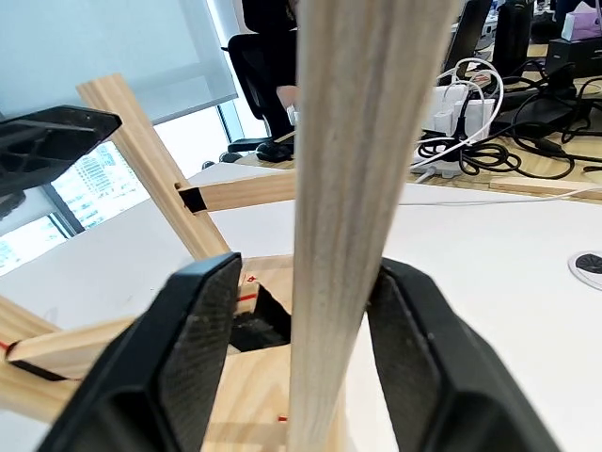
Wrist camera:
Camera-to-tilted leg located at (348,188) range? Measure in m. 0.06 m.
How far from the camera would you say the spot at (178,306) is? Measure in m. 0.07 m.
For this image, determine the depth of the spot at (584,211). Measure in m. 0.33 m.
Which is nearer to the camera, would you say: the spot at (596,391) or the spot at (447,141)? The spot at (596,391).
i need the depth for the spot at (348,321)
Measure in m. 0.08 m.
